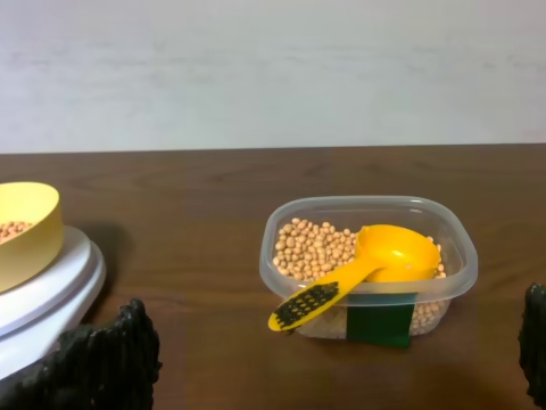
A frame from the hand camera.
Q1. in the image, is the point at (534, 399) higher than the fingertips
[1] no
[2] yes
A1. [1]

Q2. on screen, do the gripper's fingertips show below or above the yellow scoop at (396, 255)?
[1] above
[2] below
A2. [2]

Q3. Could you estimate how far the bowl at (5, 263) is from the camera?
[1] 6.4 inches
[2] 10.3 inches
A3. [2]

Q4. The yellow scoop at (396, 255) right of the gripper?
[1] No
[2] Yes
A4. [2]

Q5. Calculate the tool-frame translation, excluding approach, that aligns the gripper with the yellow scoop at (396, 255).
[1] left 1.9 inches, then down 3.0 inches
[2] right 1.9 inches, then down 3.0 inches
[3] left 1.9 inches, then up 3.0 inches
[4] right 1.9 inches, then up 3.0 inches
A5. [2]

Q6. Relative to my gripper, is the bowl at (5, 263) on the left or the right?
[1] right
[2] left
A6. [2]

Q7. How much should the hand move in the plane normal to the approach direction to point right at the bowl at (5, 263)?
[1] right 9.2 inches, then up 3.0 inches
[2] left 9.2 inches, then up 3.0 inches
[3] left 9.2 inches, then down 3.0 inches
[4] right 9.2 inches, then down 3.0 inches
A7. [3]

